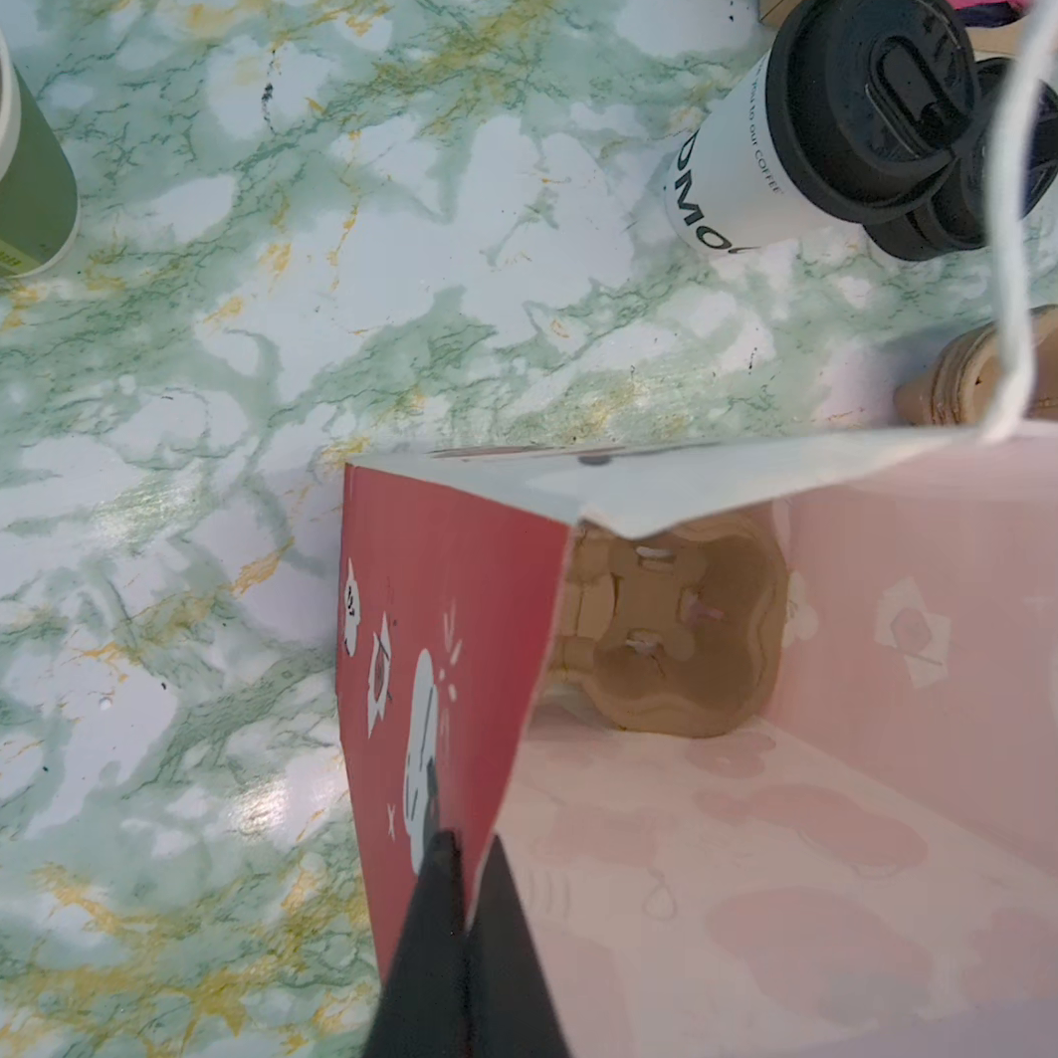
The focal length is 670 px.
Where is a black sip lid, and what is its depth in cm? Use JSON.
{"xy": [872, 58], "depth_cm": 25.0}
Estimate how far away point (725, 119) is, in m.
0.299
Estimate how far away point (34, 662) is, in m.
0.305
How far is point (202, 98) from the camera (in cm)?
31.2
